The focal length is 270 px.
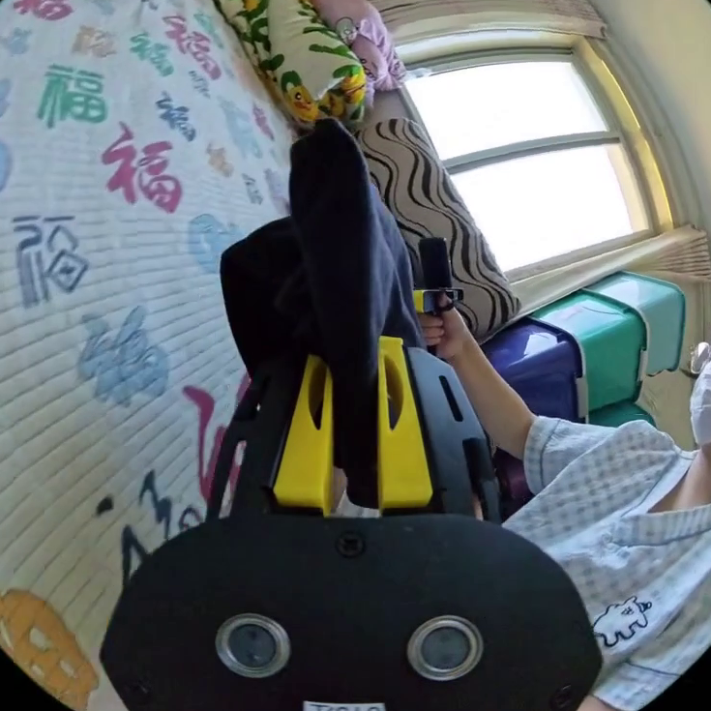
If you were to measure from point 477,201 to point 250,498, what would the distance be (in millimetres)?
1584

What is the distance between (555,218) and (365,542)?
1.753m

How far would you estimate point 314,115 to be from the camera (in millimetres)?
755

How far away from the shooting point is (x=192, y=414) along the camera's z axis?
0.214 meters

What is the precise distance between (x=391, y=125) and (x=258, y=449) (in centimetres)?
121.0

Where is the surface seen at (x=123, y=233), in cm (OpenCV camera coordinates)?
(-20.2, -10.0, 16.7)

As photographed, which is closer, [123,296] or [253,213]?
[123,296]

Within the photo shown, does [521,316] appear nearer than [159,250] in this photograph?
No

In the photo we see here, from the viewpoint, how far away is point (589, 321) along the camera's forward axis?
71.5 cm

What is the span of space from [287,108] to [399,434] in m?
1.115

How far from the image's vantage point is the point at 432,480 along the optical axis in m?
0.067

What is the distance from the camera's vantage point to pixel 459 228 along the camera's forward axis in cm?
89.4

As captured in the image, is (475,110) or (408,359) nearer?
(408,359)

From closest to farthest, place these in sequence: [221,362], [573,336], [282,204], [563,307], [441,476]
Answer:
[441,476]
[221,362]
[282,204]
[573,336]
[563,307]

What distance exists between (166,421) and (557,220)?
1.790 metres

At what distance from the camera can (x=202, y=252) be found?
0.877 ft

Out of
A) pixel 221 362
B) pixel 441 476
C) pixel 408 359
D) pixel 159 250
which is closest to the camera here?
pixel 441 476

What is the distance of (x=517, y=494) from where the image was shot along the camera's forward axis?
32.20 inches

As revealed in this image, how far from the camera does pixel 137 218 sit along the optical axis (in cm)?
18.1

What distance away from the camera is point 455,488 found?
0.210ft

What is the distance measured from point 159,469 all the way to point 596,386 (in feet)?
3.600

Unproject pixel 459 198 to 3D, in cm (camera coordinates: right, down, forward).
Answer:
(40.9, -60.8, 90.6)

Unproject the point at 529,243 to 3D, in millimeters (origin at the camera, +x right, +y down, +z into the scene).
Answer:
(963, -599, 1228)
